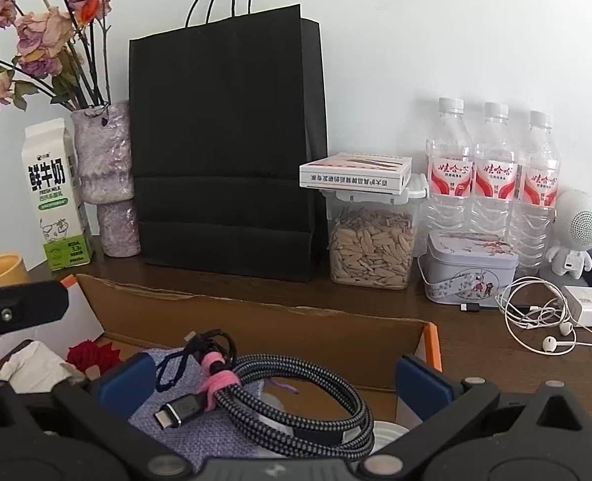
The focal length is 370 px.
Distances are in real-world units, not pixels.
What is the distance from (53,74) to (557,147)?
27.20 inches

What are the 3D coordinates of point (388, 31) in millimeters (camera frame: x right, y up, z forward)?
(124, 279, 423)

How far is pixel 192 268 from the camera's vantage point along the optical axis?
0.491 meters

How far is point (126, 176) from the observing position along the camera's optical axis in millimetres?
485

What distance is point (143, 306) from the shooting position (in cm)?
30.1

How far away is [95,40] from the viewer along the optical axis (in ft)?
1.621

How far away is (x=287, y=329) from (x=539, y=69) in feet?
1.526

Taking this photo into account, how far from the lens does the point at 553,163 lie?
379 mm

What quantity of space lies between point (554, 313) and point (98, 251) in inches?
26.17

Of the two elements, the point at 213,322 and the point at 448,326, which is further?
the point at 448,326

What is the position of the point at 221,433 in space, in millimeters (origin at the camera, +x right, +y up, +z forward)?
(-33, -86, 147)

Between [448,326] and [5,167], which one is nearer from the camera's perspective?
[448,326]

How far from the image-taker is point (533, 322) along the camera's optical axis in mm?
334

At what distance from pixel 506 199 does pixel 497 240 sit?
5.9 cm

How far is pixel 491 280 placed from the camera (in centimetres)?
36.8

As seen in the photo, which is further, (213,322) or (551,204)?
(551,204)

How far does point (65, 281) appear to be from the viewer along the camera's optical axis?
30.3 centimetres

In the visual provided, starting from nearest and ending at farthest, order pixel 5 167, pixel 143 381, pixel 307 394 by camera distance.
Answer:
pixel 143 381
pixel 307 394
pixel 5 167

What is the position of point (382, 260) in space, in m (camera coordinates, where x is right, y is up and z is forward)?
(0.098, -0.022, 0.411)

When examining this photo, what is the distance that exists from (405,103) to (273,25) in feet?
0.662

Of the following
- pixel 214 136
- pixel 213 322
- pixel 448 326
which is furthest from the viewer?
pixel 214 136

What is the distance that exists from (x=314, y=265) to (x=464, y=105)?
0.290 meters

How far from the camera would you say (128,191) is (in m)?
0.490
